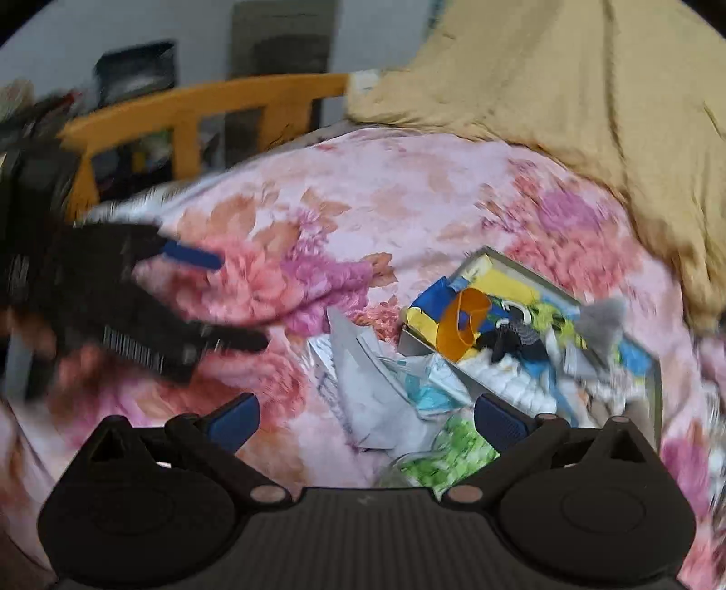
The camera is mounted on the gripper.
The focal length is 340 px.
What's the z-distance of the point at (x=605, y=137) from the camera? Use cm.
55.7 cm
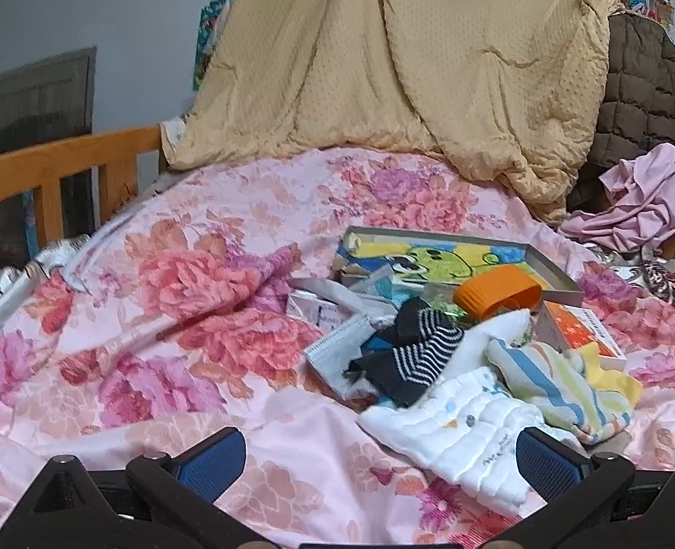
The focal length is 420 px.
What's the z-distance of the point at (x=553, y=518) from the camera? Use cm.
5.9 cm
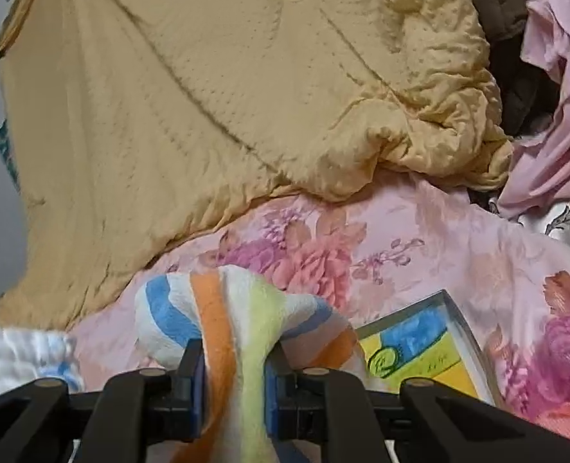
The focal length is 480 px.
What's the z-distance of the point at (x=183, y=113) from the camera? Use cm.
94.0 cm
